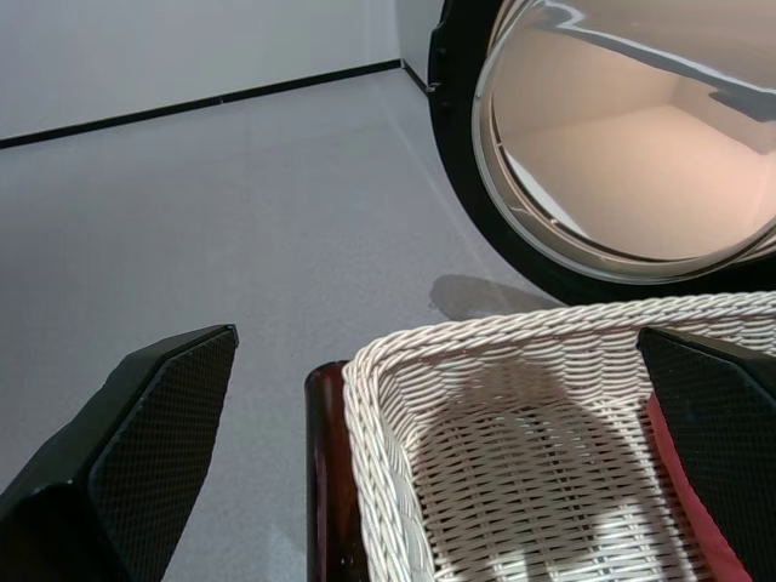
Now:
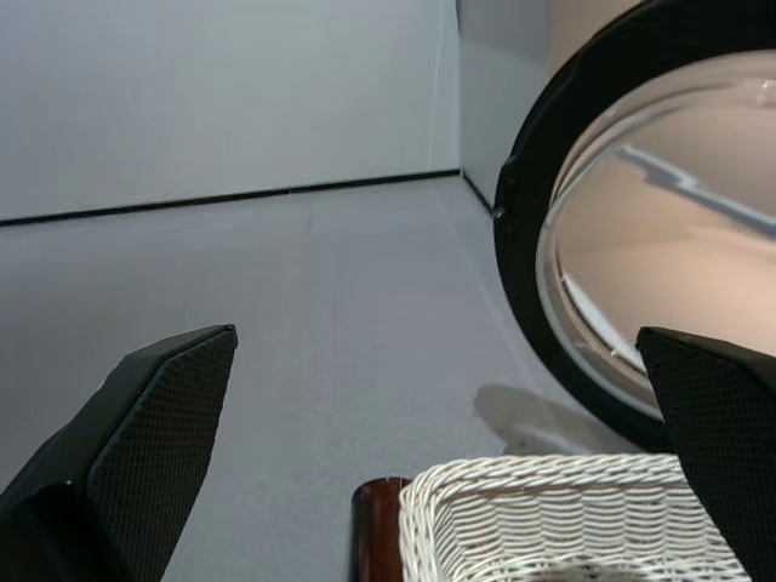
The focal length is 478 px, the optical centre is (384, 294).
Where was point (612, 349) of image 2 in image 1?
[552, 218]
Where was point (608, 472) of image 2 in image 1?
[546, 325]
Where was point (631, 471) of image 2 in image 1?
[568, 322]
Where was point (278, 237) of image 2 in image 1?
[214, 150]
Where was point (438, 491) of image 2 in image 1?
[380, 363]
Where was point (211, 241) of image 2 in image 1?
[142, 163]
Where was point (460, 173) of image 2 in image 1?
[401, 64]
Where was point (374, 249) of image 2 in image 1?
[317, 153]
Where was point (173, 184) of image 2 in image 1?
[88, 103]
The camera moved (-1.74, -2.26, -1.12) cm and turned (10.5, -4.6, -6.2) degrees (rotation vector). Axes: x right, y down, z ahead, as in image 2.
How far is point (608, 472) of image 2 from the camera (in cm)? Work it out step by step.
In image 1: (546, 325)
Lens distortion: small
With the camera's turn undone = (546, 325) rotated by (-10.5, 4.6, 6.2) degrees = (587, 438)
Shift in y = 438 − 472 = -34 px
Pixels from centre = 438 − 294 = 144 px
Depth = (focal length × move down − pixels from centre × move ahead) / shift = (478 × (-2.26) − 144 × (-1.12)) / (-34) = (-1080.28 − (-161.28)) / (-34) = -919 / (-34) = 27.0 cm
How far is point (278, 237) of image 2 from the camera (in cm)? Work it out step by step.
In image 1: (214, 150)
Lens distortion: small
With the camera's turn undone = (214, 150) rotated by (-10.5, 4.6, 6.2) degrees = (273, 229)
Shift in y = 229 − 237 = -8 px, too small to triangulate
Depth ≈ 152.4 cm
